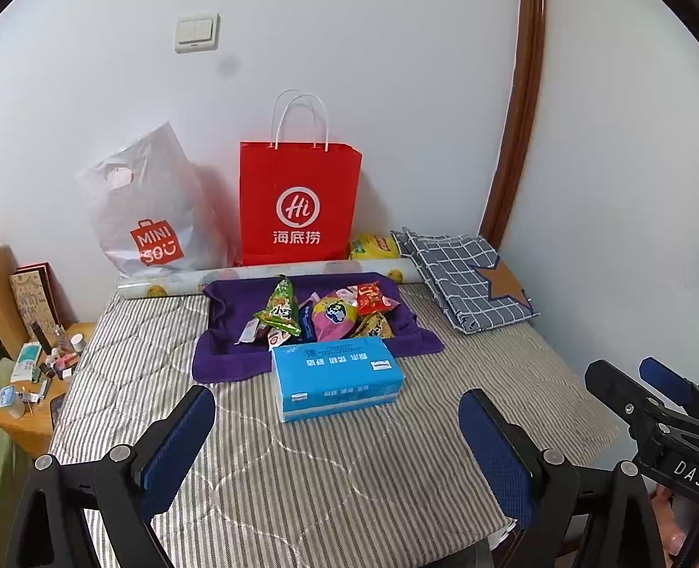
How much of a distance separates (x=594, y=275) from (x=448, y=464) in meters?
0.55

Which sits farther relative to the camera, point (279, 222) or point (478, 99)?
point (478, 99)

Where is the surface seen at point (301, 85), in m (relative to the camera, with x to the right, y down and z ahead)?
(-0.096, -0.417, 0.545)

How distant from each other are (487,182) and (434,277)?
40.8 cm

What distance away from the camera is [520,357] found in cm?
51.8

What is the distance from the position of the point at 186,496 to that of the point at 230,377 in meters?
0.18

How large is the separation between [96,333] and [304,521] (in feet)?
1.54

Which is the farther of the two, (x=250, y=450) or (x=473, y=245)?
(x=473, y=245)

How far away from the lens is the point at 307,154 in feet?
1.74

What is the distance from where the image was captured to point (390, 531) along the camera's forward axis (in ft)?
0.79

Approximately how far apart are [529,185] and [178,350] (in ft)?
2.94

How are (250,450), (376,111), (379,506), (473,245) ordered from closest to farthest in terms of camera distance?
(379,506) < (250,450) < (376,111) < (473,245)

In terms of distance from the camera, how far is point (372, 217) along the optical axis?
771 millimetres

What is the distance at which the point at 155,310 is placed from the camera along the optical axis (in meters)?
0.49

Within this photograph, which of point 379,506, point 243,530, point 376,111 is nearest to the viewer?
point 243,530

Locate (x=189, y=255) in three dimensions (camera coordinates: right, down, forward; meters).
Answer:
(-0.304, -0.059, 0.533)

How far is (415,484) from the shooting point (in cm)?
29.5

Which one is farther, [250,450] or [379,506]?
[250,450]

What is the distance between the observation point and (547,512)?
0.04 m

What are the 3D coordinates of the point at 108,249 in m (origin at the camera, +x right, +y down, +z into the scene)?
(-0.478, -0.078, 0.473)

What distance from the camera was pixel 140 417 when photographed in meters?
0.31

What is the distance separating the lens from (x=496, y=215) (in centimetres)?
82.3

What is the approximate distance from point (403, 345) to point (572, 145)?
2.095 feet
